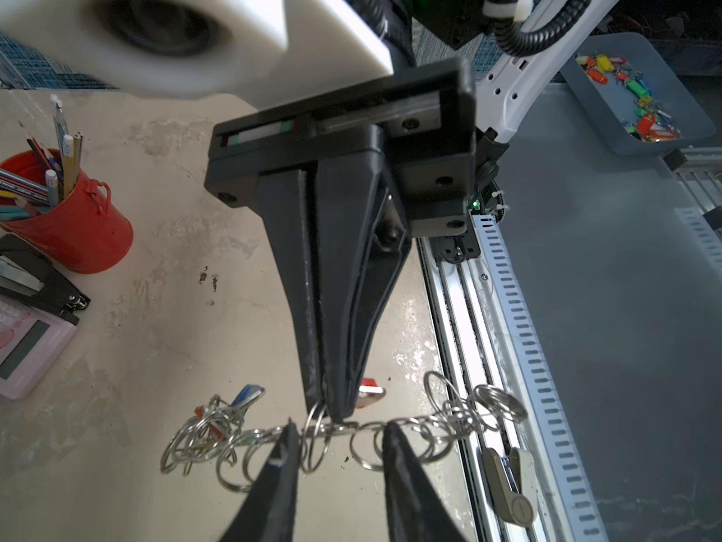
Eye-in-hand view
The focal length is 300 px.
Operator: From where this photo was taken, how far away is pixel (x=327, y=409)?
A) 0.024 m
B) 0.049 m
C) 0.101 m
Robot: C
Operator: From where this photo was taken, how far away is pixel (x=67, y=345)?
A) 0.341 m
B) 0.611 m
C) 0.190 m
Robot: A
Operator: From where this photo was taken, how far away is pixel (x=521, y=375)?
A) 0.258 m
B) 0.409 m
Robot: B
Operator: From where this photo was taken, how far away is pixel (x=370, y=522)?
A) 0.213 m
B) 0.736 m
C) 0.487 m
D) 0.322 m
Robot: D
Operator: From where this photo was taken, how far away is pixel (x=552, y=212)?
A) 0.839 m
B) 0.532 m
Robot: B
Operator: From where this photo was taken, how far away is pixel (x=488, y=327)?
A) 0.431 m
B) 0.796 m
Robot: A
